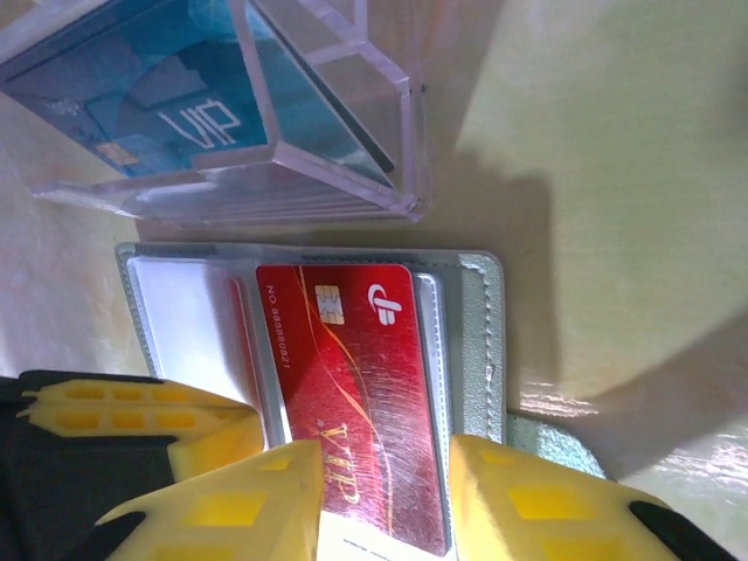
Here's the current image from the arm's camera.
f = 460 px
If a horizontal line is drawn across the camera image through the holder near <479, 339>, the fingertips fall below it.
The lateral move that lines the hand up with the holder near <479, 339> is 0.9 inches to the right.
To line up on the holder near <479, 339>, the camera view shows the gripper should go up.
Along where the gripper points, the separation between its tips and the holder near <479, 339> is 0.8 inches.
